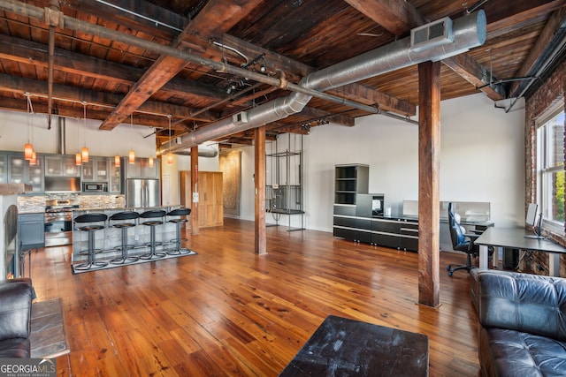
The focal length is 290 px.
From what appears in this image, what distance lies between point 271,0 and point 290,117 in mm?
4892

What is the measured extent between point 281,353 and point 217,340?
2.14ft

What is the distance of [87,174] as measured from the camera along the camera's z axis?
768 centimetres

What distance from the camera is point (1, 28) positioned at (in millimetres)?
3240

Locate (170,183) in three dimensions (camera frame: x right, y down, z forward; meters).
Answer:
(-4.33, -0.20, 11.05)

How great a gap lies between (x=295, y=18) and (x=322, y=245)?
203 inches

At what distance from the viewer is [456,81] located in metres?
5.18

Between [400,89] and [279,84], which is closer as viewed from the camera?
[279,84]

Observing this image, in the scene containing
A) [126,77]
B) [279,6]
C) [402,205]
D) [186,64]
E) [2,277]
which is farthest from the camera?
[402,205]

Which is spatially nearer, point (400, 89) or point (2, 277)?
point (2, 277)

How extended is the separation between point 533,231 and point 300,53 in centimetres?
462

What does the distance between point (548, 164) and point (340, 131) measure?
191 inches

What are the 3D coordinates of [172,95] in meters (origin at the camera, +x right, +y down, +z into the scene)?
(-2.19, -1.83, 5.68)

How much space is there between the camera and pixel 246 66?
137 inches

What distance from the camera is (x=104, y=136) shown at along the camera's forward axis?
318 inches

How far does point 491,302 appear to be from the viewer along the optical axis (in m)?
2.16

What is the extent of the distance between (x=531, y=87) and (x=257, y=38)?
4.71 meters

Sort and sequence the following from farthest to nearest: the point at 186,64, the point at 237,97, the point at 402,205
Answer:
the point at 402,205 > the point at 237,97 > the point at 186,64

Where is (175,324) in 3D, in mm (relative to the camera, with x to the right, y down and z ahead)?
(-1143, 1449, 3061)

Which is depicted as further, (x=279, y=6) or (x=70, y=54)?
(x=70, y=54)

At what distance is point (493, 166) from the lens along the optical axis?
5.79 meters

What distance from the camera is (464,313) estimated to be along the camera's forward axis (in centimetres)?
331

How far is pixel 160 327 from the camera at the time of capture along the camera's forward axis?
298cm
